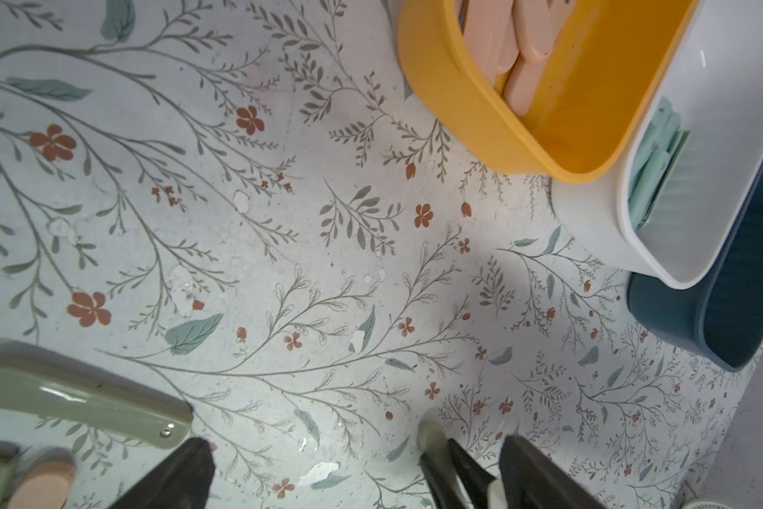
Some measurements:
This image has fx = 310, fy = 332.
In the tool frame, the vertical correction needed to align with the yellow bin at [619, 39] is 0.130m up.
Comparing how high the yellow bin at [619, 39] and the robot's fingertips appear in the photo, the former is higher.
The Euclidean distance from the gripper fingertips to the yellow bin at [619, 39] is 0.309m.
